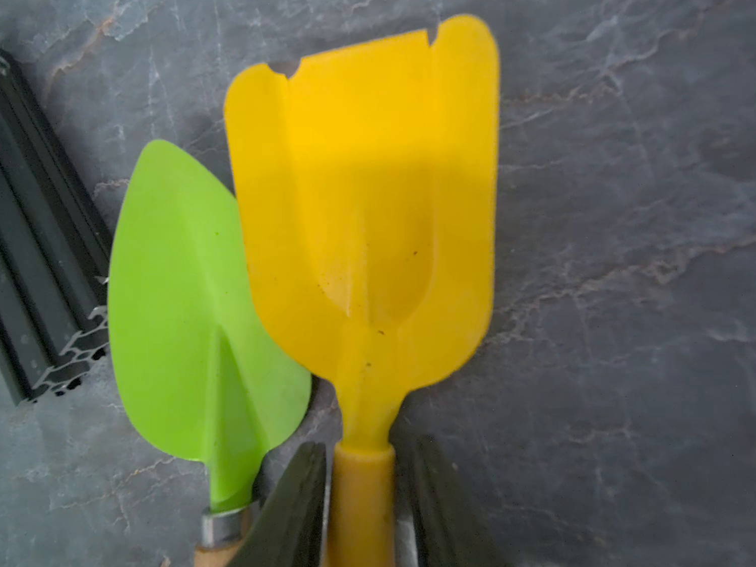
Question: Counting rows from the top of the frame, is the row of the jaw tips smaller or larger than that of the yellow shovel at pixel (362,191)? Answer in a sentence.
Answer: The row number is larger for the jaw tips.

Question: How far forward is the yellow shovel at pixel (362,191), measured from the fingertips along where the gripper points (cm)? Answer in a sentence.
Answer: In the pointing direction, the distance still to close between the jaws and the yellow shovel at pixel (362,191) is 3.1 cm.

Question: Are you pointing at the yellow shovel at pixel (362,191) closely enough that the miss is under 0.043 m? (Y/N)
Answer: N

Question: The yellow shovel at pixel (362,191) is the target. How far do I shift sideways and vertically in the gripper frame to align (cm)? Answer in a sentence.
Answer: The sideways and vertical offset from the gripper's axis to the yellow shovel at pixel (362,191) is 0.2 cm to the left and 6.5 cm up.

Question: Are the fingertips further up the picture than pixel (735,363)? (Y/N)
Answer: N.

